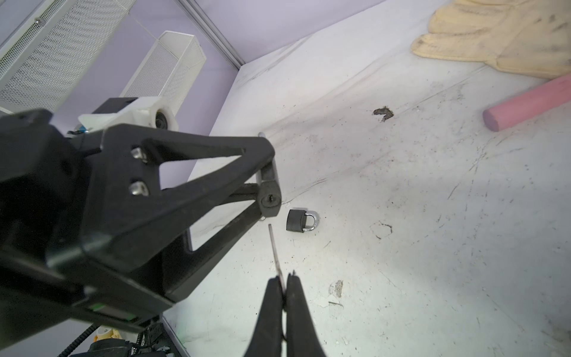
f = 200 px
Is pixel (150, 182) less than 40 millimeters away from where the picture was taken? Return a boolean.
False
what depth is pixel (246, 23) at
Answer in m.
0.616
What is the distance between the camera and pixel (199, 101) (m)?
0.666
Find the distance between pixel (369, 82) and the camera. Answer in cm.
35.3
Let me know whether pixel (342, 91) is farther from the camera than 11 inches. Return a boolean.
True
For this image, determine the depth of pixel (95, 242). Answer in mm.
61
